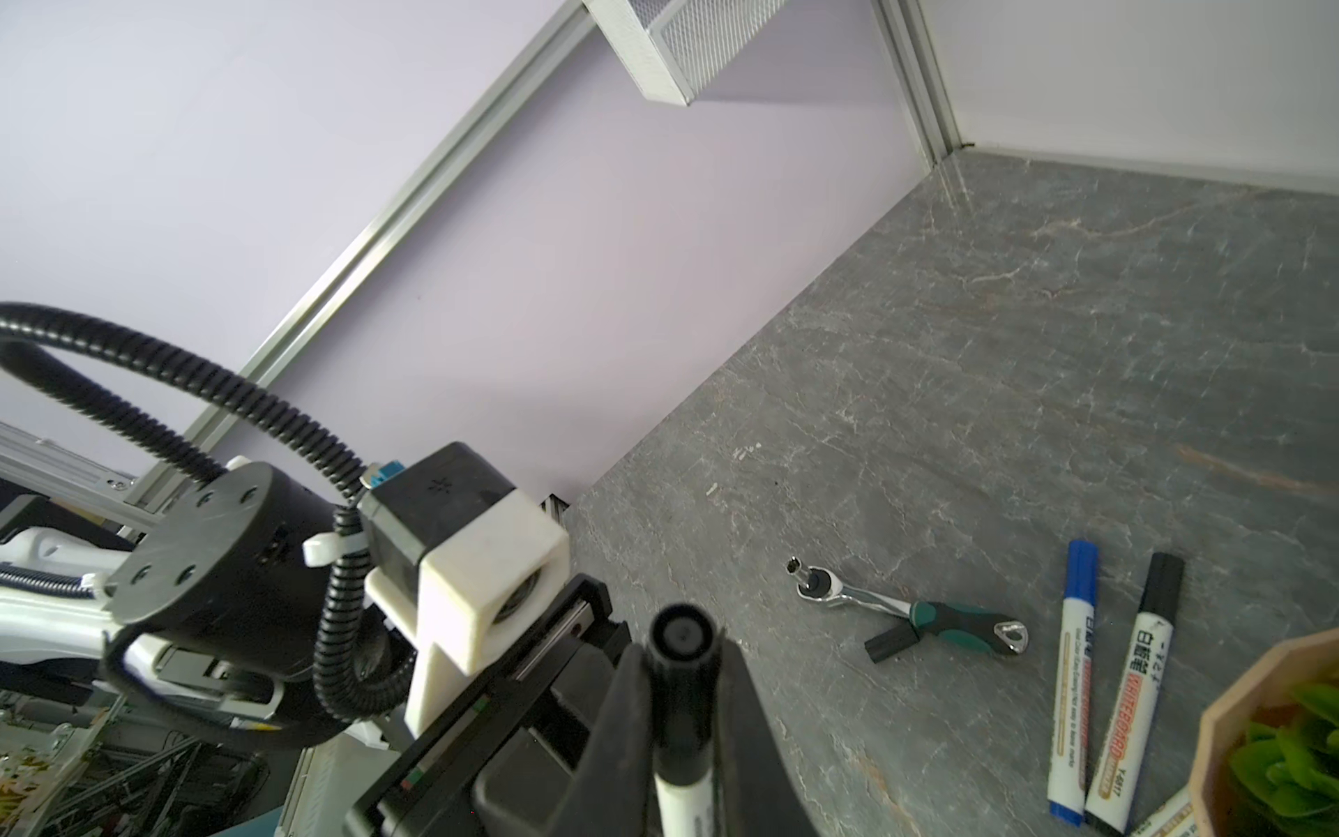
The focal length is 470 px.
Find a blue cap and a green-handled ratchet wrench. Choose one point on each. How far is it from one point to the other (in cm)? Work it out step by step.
Blue cap: pixel (1081, 585), depth ≈ 27.5 cm
Green-handled ratchet wrench: pixel (969, 626), depth ≈ 29.2 cm
Gap in the image plane ≈ 6.2 cm
Depth gap = 29.2 - 27.5 = 1.7 cm
Total distance = sqrt(gap in the image plane^2 + depth gap^2) = sqrt(6.2^2 + 1.7^2) = 6.4 cm
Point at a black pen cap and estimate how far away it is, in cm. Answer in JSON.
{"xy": [685, 637], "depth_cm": 8.7}
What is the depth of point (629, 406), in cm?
68.0
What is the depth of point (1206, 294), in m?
0.33
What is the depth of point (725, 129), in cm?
55.3
